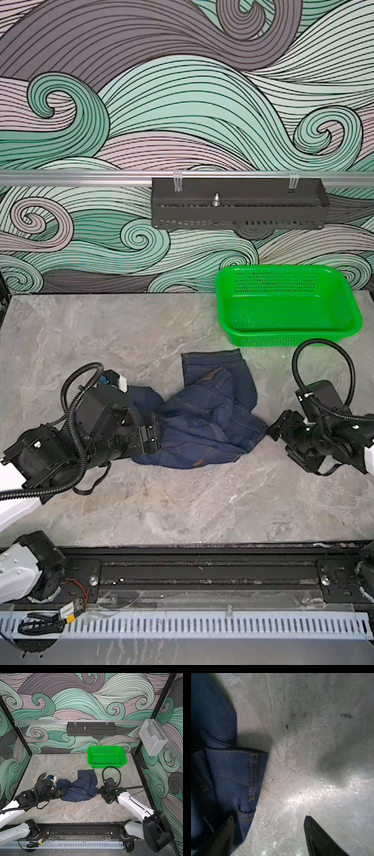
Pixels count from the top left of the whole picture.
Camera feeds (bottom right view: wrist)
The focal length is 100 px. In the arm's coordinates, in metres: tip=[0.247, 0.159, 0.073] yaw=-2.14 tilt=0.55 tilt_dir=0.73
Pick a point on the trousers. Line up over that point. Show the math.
Trousers: at (194, 768)
Where the gripper would land: (290, 786)
Gap right in the picture ≈ -0.138 m
Gap up in the picture ≈ 0.020 m
Picture right, in the arm's axes = (cos(yaw), sin(yaw)) = (cos(-2.14), sin(-2.14)) = (-0.539, -0.842)
Picture up, in the arm's axes = (-sin(yaw), cos(yaw)) = (0.842, -0.539)
Move = gap right · picture right + gap up · picture up = -0.138 · (-0.539, -0.842) + 0.020 · (0.842, -0.539) = (0.091, 0.105) m
Goal = tip + move = (0.247, 0.159) + (0.091, 0.105) = (0.338, 0.264) m
Distance to move = √(0.091² + 0.105²) = 0.139 m
Lined up already (within 0.02 m)? 0.139 ≥ 0.02, so no
